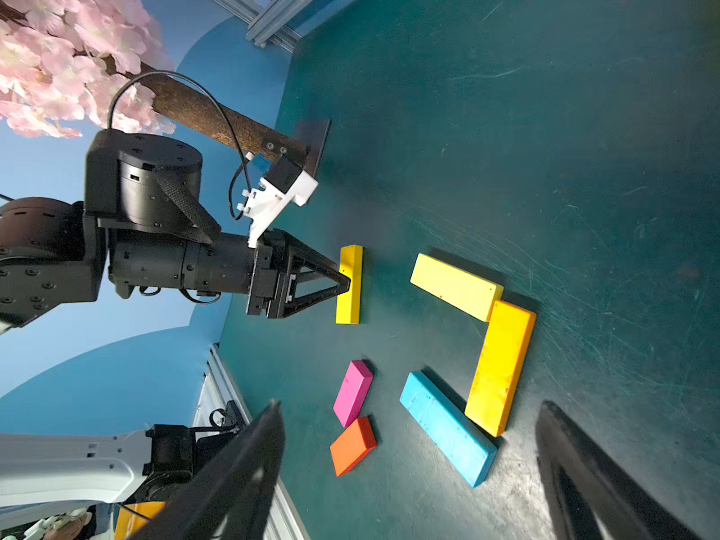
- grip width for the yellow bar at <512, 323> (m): 0.030
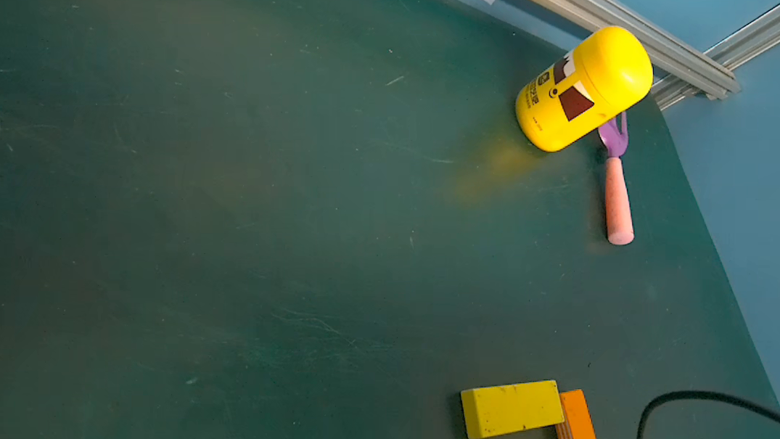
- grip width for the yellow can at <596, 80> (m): 0.065
